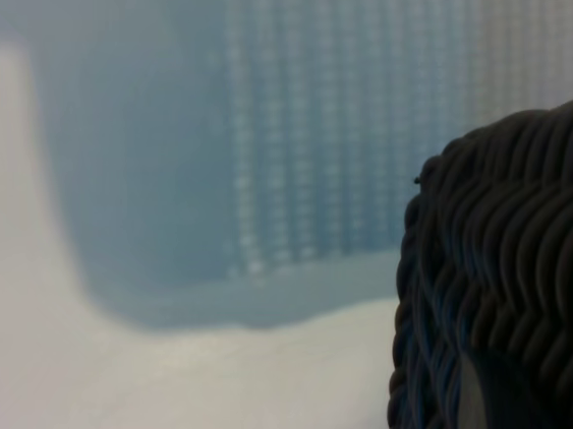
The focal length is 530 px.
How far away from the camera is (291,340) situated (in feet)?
0.644

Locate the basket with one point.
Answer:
[512,283]

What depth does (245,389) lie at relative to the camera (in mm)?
193

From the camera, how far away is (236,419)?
0.195 m

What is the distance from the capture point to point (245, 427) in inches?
7.76
